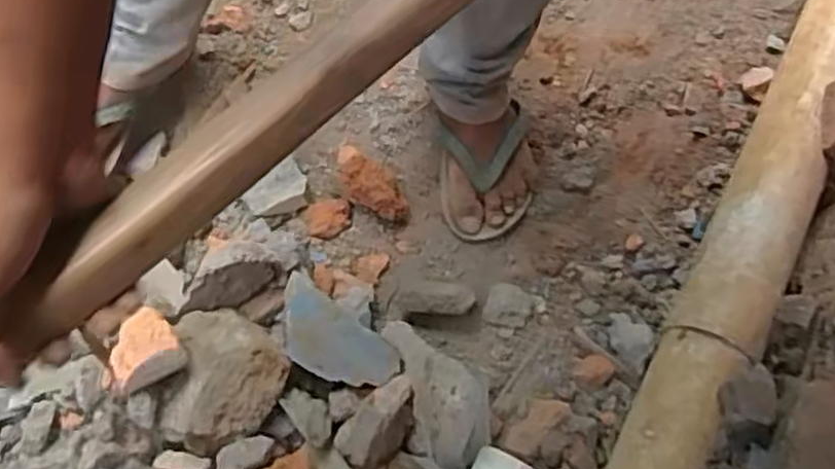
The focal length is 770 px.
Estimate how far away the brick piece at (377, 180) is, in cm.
90.6
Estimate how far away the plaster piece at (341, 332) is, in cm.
75.3
